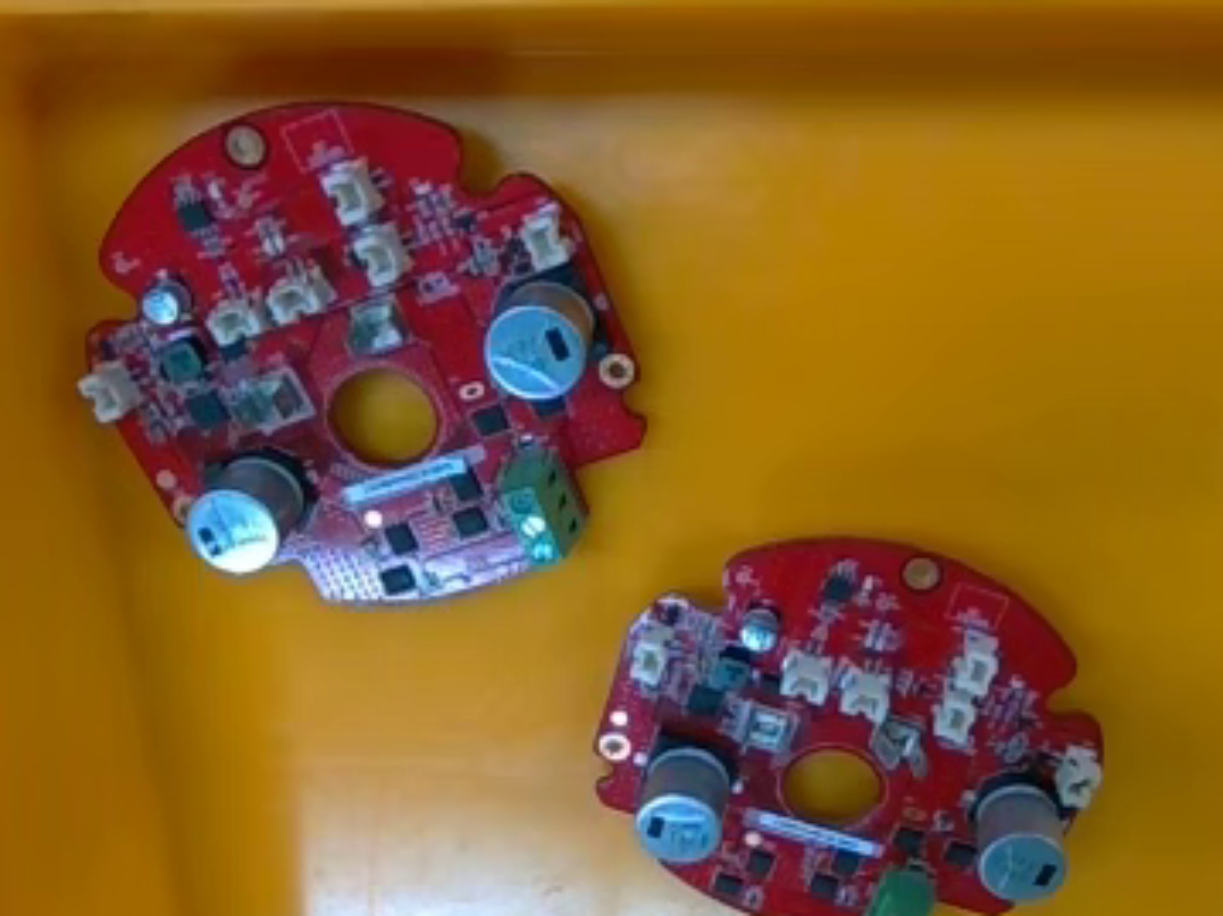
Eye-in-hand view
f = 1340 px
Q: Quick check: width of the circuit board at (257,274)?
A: 0.085 m
